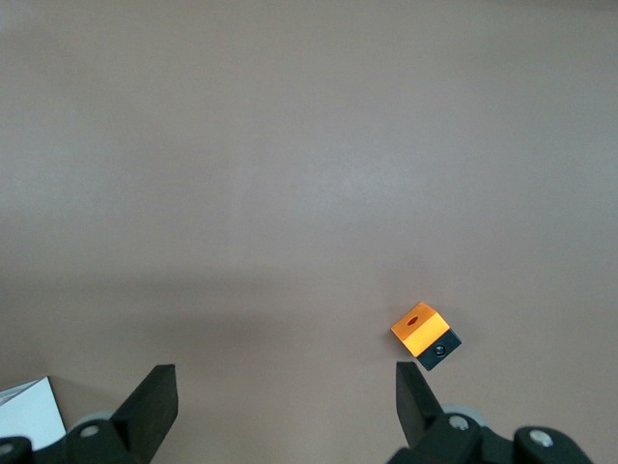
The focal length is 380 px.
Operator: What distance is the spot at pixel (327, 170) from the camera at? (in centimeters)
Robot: around 63.0 cm
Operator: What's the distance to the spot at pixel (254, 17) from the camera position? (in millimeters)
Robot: around 614 mm
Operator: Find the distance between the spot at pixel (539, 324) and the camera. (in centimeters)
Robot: around 65.6 cm
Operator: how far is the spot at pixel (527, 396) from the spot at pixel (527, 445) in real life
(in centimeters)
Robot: around 69.9 cm
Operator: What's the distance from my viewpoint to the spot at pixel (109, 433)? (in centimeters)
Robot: around 10.3 cm
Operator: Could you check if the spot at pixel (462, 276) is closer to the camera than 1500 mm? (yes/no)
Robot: yes
